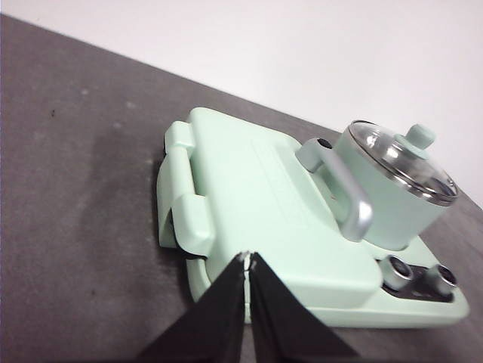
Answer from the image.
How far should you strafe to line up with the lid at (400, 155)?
Looks like 7.4 in right.
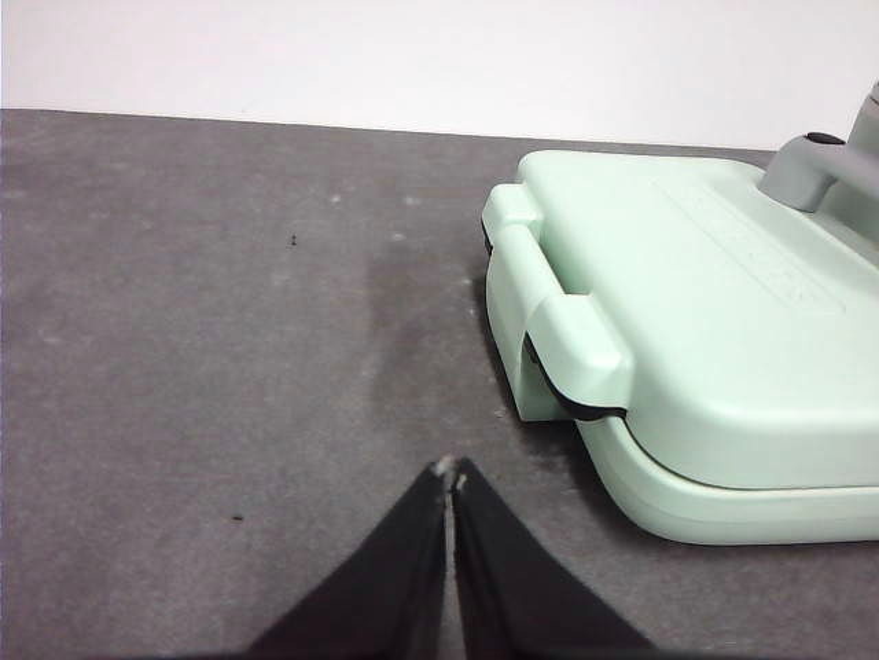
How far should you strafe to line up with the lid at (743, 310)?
Looks like 4.4 in right.
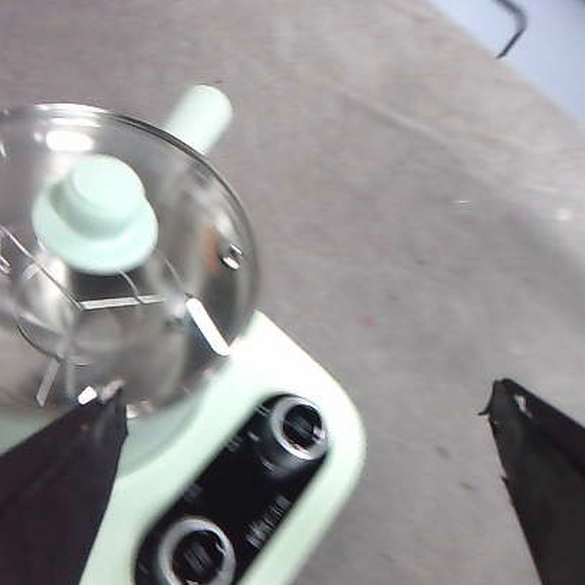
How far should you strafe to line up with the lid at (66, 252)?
Looks like 3.9 in left.
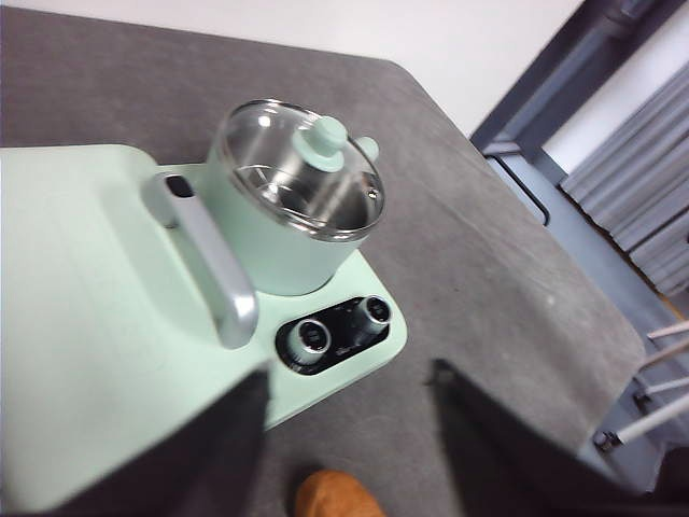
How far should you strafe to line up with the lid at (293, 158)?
Looks like 2.0 in left.
